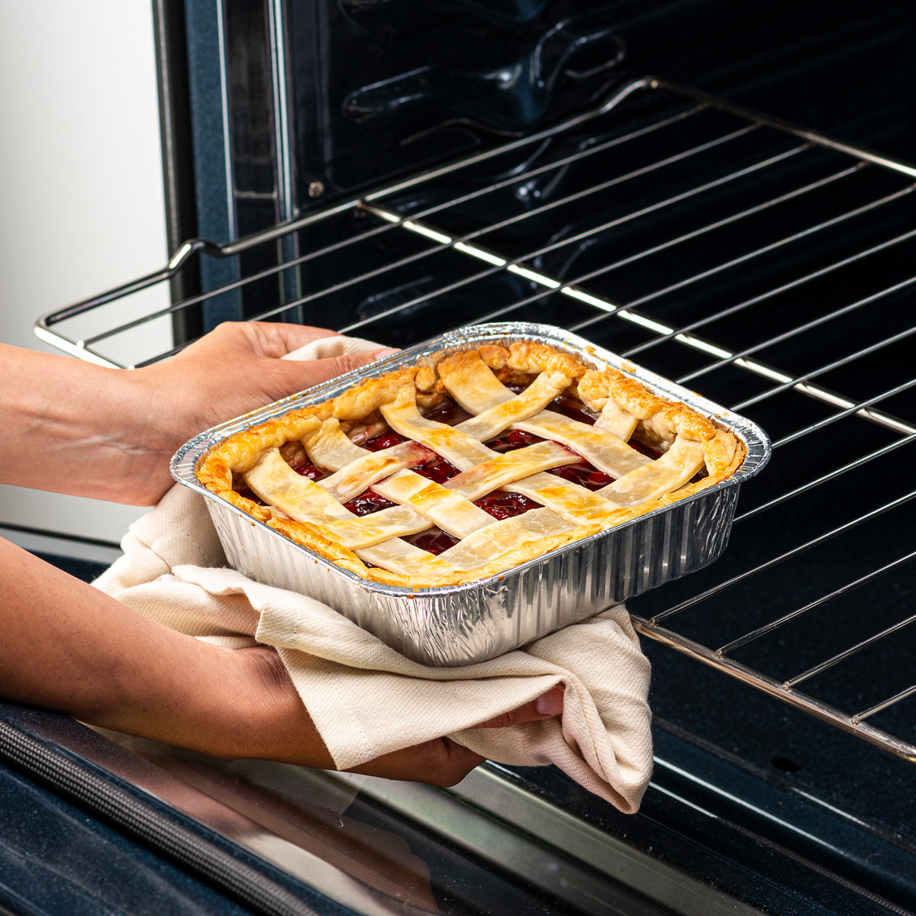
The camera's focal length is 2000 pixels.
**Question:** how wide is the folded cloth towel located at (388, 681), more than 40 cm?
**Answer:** no

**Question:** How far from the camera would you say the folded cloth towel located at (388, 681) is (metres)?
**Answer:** Looking through the camera, the folded cloth towel located at (388, 681) is about 0.823 m away.

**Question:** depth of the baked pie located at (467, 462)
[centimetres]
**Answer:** The estimated depth of the baked pie located at (467, 462) from the camera is 92.3 cm.

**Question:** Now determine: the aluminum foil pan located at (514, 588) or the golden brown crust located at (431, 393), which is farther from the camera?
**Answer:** Between the golden brown crust located at (431, 393) and the aluminum foil pan located at (514, 588), the one that lies farther from the camera is the golden brown crust.

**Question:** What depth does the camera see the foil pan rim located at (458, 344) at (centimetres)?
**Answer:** From the lens, the foil pan rim located at (458, 344) is about 100.8 cm away.

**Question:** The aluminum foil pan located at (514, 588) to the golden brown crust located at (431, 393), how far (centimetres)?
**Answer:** A straight line from the aluminum foil pan located at (514, 588) to the golden brown crust located at (431, 393) would be 18.3 cm long.

